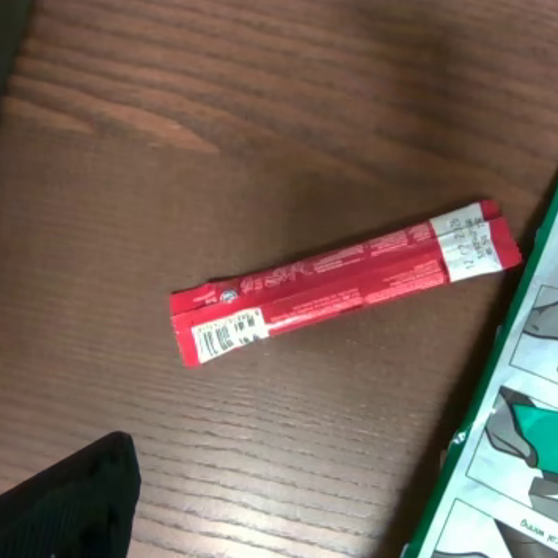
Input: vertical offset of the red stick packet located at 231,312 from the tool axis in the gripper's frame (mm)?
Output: Down: 39 millimetres.
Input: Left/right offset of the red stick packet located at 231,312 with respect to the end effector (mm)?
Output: Left: 51 millimetres.
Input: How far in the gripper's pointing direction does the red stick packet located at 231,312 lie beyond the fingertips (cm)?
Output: Roughly 12.5 centimetres.
